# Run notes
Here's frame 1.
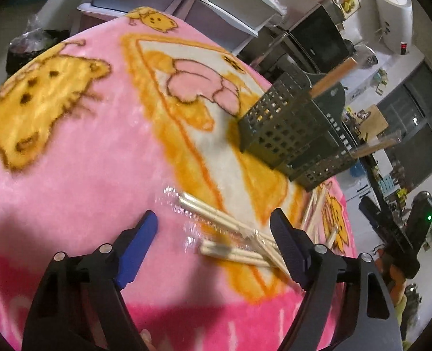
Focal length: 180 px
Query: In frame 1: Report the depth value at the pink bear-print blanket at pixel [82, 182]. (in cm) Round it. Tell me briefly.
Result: 9 cm, roughly.
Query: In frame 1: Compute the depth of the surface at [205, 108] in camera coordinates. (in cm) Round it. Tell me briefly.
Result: Somewhere near 22 cm.
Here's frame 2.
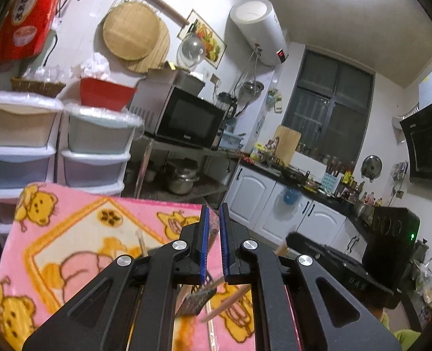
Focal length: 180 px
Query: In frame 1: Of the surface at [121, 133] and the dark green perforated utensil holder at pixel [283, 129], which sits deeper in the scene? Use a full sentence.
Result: The more distant is the dark green perforated utensil holder at pixel [283, 129].
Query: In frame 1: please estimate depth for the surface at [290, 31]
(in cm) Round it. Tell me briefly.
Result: The surface at [290, 31] sits about 56 cm away.
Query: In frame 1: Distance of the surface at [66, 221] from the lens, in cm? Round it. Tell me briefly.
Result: Roughly 8 cm from the viewpoint.
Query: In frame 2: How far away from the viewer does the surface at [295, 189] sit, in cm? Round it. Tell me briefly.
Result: Its depth is about 157 cm.
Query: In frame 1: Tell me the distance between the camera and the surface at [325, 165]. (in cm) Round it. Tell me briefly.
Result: Close to 24 cm.
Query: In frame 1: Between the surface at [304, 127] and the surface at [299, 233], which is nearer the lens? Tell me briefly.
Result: The surface at [299, 233] is in front.
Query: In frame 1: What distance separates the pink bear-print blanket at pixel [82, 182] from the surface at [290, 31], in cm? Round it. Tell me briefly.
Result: Estimated: 93 cm.
